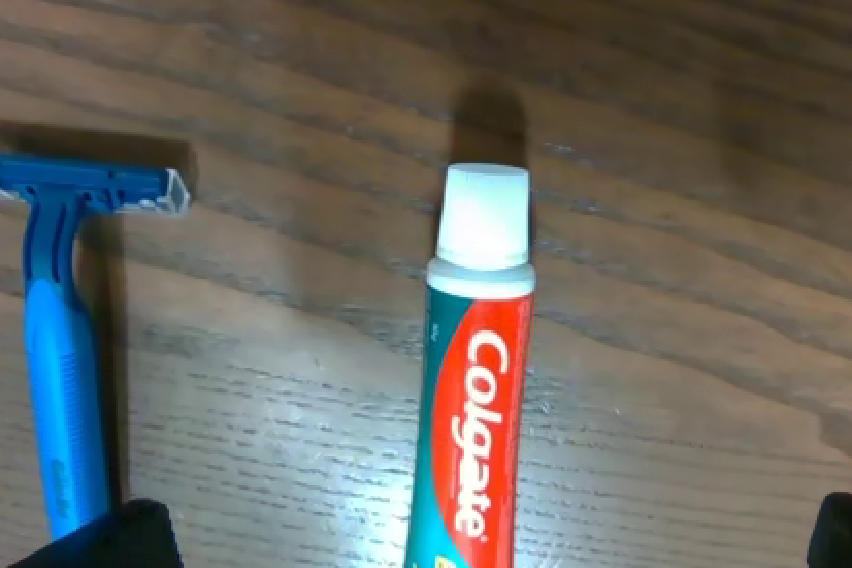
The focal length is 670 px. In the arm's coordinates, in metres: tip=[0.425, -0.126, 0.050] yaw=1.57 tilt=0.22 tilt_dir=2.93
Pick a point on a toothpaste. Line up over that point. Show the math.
Toothpaste: at (477, 418)
Spot straight below the gripper: (463, 420)
Offset right in the image ≈ 0.003 m
Offset up in the image ≈ 0.001 m
Image right, in the arm's axes = (cos(yaw), sin(yaw)) = (cos(1.57), sin(1.57)) = (0.001, 1.000)
Image up, in the arm's axes = (-sin(yaw), cos(yaw)) = (-1.000, 0.001)
Move = offset right × image right + offset up × image up = 0.003 × (0.001, 1.000) + 0.001 × (-1.000, 0.001) = (-0.001, 0.003) m
Goal = tip + move = (0.425, -0.126) + (-0.001, 0.003) = (0.424, -0.123) m
Distance to move = √((-0.001)² + 0.003²) = 0.003 m
Lined up to begin with (within 0.02 m)? 0.003 < 0.02, so yes
